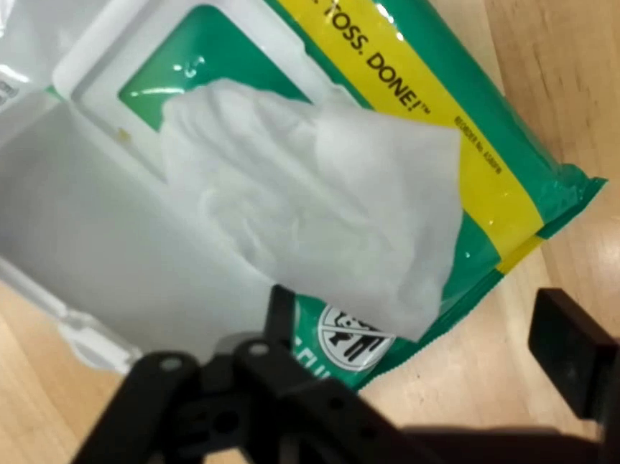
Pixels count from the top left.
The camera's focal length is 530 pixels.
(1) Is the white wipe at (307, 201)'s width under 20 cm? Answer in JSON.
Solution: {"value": true}
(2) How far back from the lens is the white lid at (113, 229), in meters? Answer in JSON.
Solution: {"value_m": 0.154}
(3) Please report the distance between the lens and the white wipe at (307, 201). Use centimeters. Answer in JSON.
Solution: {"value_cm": 14.5}
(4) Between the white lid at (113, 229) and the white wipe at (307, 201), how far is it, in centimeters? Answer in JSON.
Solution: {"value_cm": 5.8}
